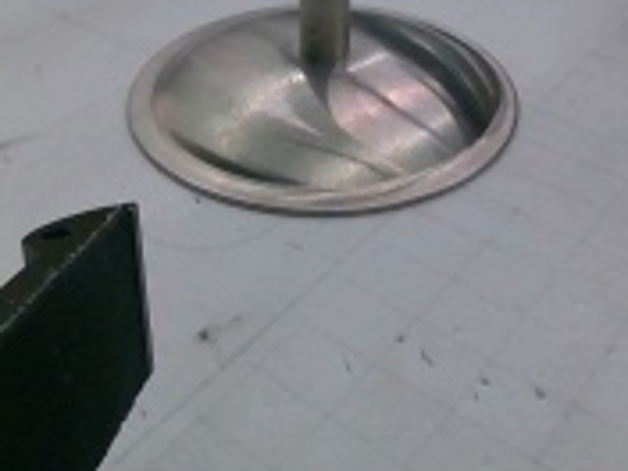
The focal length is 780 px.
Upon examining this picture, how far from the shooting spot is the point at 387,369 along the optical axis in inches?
7.80

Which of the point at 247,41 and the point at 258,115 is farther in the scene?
the point at 247,41

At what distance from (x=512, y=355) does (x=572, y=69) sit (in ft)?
0.55

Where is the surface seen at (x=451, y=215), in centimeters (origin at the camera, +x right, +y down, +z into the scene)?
(4.4, -0.6, 24.5)

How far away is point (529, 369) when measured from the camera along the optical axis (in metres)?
0.20

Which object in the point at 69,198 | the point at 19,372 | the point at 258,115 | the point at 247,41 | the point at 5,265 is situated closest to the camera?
the point at 19,372

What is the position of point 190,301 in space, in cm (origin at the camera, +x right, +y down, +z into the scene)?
(-3.3, 1.8, 21.7)

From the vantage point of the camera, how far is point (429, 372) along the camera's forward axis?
7.76 inches

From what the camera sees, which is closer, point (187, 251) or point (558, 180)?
point (187, 251)

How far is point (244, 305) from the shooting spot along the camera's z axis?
0.710 feet

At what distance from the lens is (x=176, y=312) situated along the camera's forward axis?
21.4cm

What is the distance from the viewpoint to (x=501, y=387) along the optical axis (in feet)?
0.64

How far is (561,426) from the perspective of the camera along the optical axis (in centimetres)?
18.4

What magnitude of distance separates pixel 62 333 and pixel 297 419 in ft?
0.38

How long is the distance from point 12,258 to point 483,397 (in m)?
0.14

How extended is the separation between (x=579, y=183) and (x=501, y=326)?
77 mm

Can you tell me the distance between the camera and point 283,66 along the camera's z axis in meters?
0.30

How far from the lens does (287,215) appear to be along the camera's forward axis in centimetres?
24.5

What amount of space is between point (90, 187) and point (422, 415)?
0.14 metres

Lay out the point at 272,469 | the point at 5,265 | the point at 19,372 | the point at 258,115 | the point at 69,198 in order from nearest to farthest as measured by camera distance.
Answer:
the point at 19,372 < the point at 272,469 < the point at 5,265 < the point at 69,198 < the point at 258,115

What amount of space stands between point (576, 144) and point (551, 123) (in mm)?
15

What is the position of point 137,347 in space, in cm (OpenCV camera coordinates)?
(-2.1, 1.4, 9.7)

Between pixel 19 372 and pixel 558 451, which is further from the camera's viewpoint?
pixel 558 451
